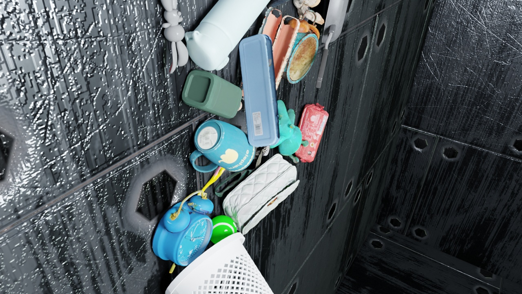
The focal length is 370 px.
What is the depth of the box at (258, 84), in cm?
70.2
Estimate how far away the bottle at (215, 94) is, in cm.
65.6
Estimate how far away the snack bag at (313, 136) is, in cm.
107.4
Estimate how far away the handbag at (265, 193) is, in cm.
88.9
